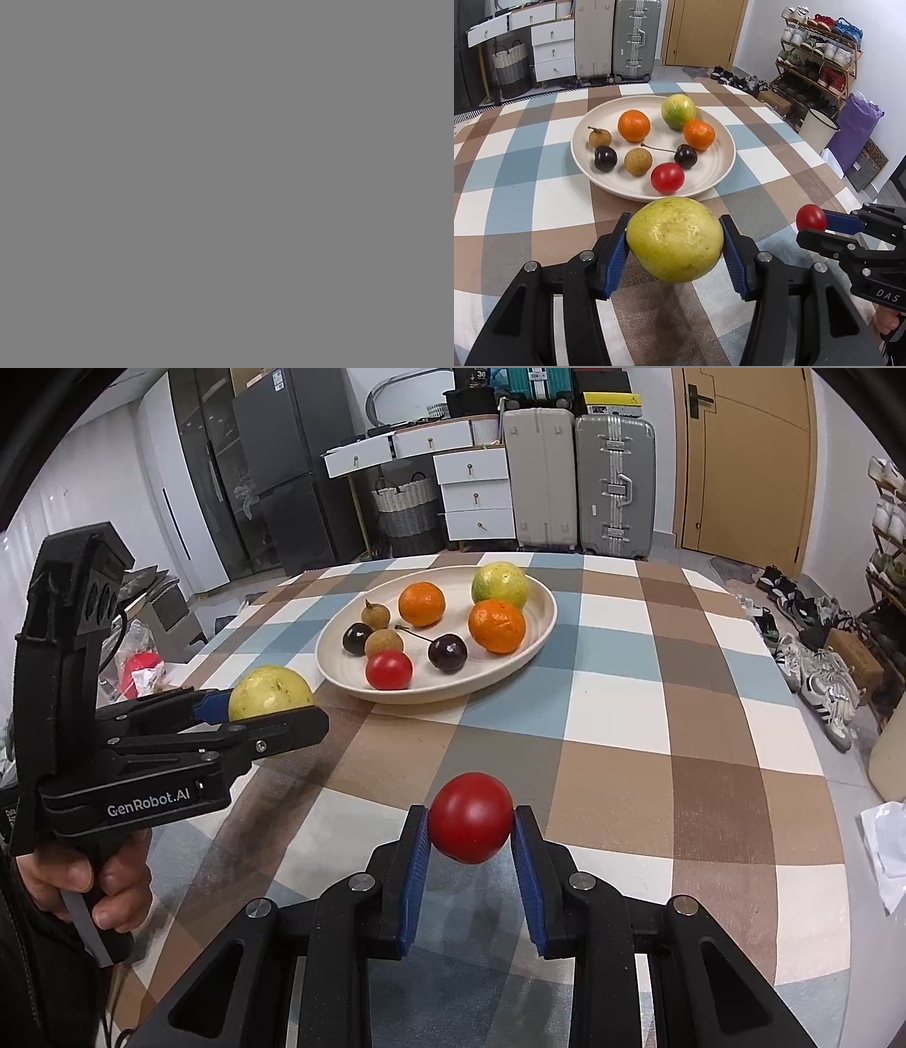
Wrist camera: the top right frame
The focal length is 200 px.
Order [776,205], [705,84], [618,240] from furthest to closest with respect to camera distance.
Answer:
[705,84] > [776,205] > [618,240]

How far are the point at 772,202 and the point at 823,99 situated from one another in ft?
6.231

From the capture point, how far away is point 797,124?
5.215 ft

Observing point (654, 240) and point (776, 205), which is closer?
point (654, 240)

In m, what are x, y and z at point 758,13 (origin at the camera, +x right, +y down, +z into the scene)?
(1.084, -2.238, 1.761)

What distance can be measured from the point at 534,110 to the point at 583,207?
0.975 feet

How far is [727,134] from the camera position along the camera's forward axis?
0.303 m

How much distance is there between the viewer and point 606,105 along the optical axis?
1.014 ft

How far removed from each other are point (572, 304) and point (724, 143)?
0.292 metres

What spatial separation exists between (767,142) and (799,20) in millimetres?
1886

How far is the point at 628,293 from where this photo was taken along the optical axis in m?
0.162

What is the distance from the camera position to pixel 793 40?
4.189ft

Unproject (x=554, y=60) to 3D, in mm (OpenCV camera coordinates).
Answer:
(-1147, -1095, 1279)

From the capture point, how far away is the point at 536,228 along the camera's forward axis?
180mm

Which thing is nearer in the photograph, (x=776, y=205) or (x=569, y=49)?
(x=776, y=205)

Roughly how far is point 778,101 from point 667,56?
1529 mm

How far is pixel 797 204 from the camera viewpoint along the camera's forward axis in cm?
26.8

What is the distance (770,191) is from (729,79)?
7.277 feet

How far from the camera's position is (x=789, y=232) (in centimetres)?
23.1

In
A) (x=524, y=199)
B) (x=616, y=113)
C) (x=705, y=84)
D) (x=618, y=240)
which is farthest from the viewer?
(x=705, y=84)

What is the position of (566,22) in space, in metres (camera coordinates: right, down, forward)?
(-0.963, -1.336, 1.039)

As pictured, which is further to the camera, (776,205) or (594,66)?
(594,66)

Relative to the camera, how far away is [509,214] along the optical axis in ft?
0.585
